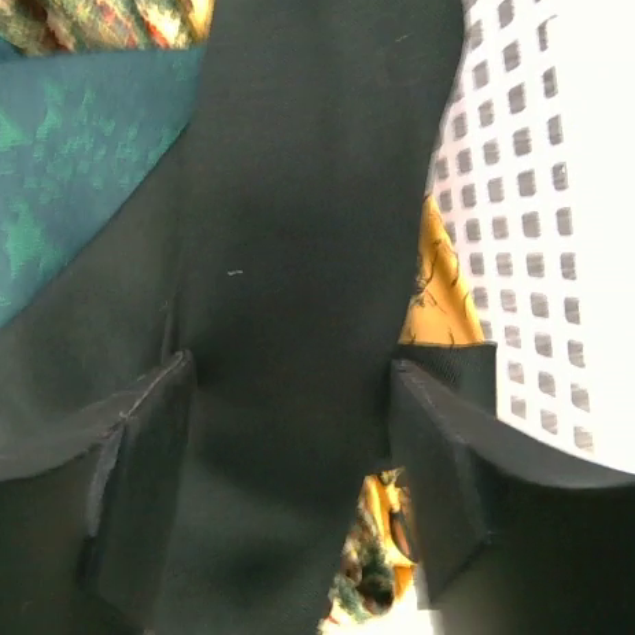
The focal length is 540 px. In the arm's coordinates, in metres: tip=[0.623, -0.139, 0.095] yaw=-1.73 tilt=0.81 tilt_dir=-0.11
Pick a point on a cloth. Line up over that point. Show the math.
Cloth: pixel (72, 14)
Spot straight below the gripper: (288, 370)
Error right in the picture ~ -0.052 m
Error up in the picture ~ 0.088 m
Picture right, in the arm's axes = (cos(yaw), sin(yaw)) = (cos(-1.73), sin(-1.73)) = (-0.159, -0.987)
Picture up, in the arm's axes = (-sin(yaw), cos(yaw)) = (0.987, -0.159)
Move = error right * picture right + error up * picture up = -0.052 * (-0.159, -0.987) + 0.088 * (0.987, -0.159) = (0.095, 0.037) m
New position = tip + move = (0.623, -0.139) + (0.095, 0.037) = (0.718, -0.102) m
Length of the move = sqrt(0.095**2 + 0.037**2) = 0.102 m
Lined up already (within 0.02 m)? 0.102 >= 0.02, so no
